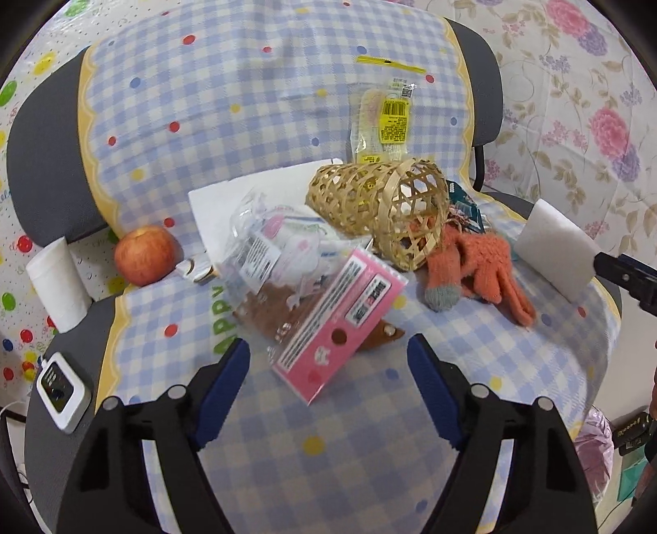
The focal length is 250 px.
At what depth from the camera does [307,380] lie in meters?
0.140

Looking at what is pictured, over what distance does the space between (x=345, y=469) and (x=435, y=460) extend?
0.051m

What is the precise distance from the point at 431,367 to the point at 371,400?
6.6 cm

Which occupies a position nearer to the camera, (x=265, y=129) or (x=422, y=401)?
(x=422, y=401)

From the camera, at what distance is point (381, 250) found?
0.640 ft

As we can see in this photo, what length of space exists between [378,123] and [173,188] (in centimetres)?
27.5

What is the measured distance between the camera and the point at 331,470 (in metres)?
0.108

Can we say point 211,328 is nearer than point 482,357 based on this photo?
No

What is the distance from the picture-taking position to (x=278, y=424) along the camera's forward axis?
131mm

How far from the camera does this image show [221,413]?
2.87 inches

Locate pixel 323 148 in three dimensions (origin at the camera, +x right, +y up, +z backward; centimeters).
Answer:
(-0.6, 16.7, -29.8)

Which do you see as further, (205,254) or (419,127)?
(419,127)

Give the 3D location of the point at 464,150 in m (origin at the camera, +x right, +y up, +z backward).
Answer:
(0.244, 0.226, -0.365)

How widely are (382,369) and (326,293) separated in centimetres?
6.2

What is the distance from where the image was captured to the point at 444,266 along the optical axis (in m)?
0.183

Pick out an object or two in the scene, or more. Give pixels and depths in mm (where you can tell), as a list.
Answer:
- orange glove [476,263]: 179 mm
- apple [144,255]: 226 mm
- crumpled clear pack [271,247]
- dark teal wrapper [464,201]: 223 mm
- pink packet [341,316]: 135 mm
- checked cloth [353,444]: 117 mm

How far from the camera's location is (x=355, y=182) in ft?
0.659

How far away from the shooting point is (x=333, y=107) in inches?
10.50
